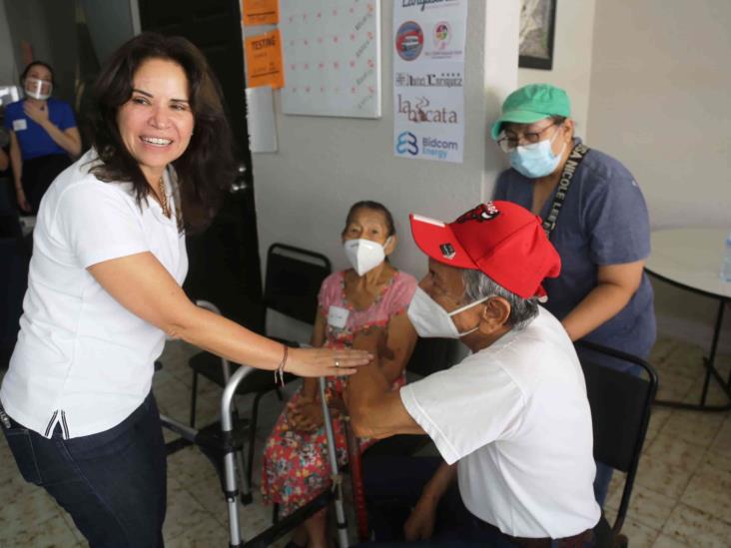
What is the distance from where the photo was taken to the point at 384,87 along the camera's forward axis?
1938mm

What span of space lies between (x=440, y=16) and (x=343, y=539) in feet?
5.28

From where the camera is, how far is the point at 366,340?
5.86 ft

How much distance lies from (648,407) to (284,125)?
181 cm

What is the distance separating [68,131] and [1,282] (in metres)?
1.36

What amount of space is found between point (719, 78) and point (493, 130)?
1890 millimetres

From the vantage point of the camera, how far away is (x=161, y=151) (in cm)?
115

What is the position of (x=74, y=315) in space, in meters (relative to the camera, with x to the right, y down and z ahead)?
(-0.56, 0.08, 1.07)

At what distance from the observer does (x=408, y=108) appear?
1874mm

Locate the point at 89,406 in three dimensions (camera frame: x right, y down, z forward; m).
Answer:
(-0.55, 0.27, 1.11)

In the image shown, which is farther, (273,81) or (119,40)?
(119,40)

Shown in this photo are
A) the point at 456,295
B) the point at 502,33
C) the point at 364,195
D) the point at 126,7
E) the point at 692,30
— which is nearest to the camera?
the point at 456,295

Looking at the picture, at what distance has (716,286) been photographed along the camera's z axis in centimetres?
210

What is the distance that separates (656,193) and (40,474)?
3.10m

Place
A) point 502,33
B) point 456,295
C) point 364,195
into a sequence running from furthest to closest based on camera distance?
1. point 364,195
2. point 502,33
3. point 456,295

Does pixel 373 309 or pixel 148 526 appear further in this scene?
pixel 373 309

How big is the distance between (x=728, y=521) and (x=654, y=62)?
2201 millimetres

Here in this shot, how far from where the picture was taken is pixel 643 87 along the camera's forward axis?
2.95 m

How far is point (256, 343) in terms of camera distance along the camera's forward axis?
3.70 ft

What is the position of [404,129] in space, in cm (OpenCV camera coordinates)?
(14, -50, 191)

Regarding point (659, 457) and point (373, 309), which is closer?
point (373, 309)

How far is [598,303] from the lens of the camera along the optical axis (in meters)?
1.49

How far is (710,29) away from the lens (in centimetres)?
272
